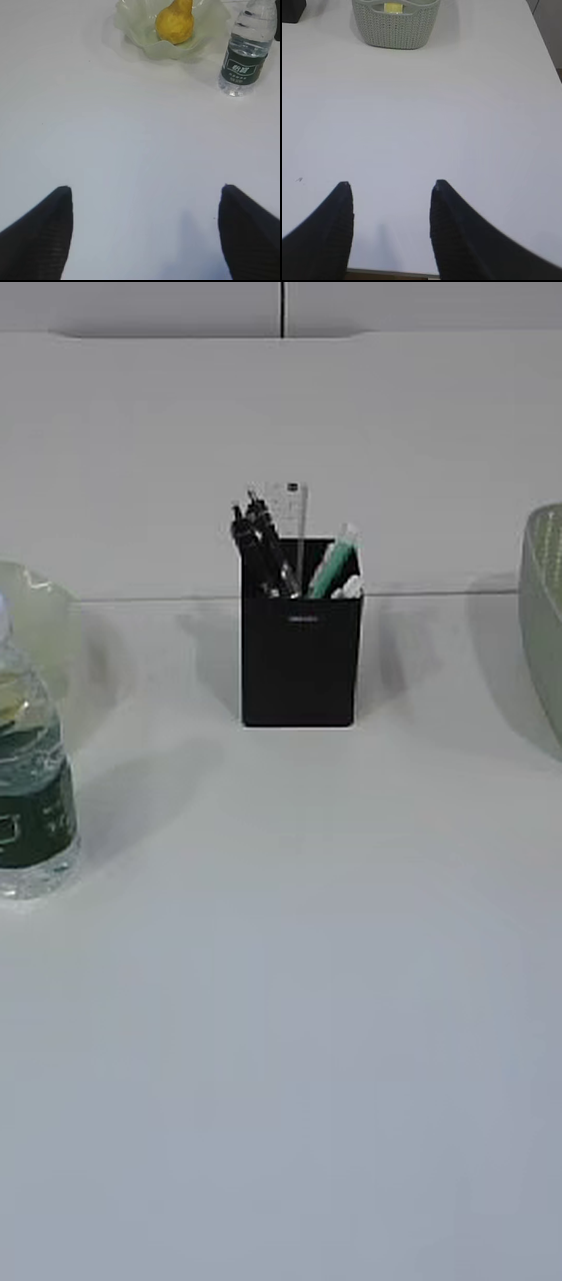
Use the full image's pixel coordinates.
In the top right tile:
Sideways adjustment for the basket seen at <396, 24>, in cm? Right: 1.9 cm.
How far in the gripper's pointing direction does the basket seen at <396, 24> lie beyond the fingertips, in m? ~0.407 m.
